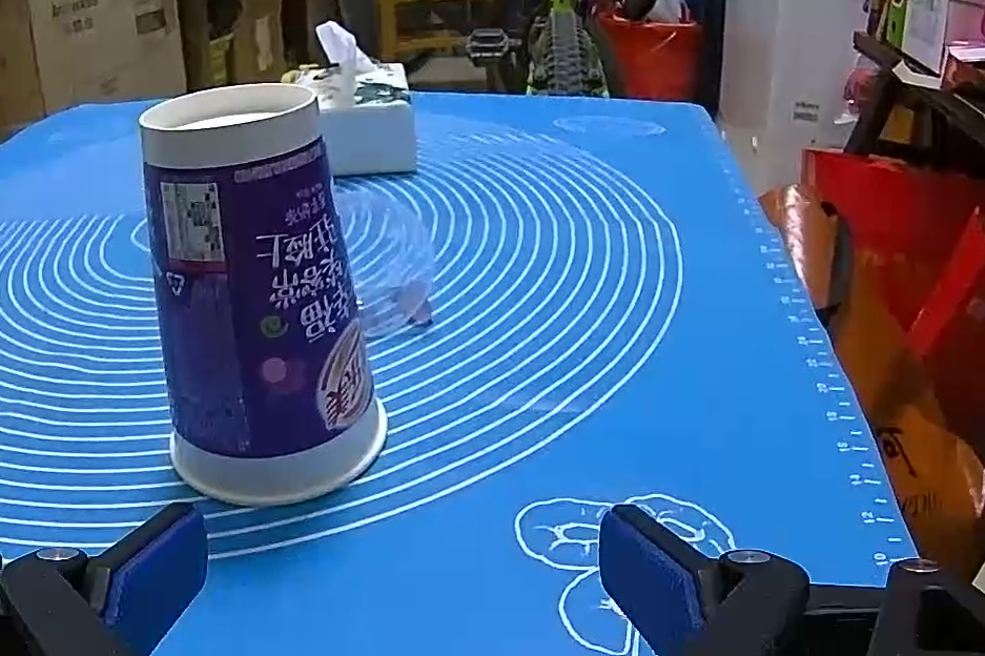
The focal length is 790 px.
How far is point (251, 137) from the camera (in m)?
0.21
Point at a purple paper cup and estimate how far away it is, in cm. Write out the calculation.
Pixel: (279, 415)
Endpoints: (156, 305), (352, 285)
Apparent size = √((352 - 156)² + (305 - 285)²) = 197 px
True size ≈ 6.1 cm
Distance from the camera = focal length × true size / apparent size = 790 × 6.1 / 197 = 24.5 cm
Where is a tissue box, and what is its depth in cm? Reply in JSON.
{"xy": [366, 111], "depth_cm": 50.0}
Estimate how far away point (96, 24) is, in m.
1.15
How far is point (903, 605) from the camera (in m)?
0.07
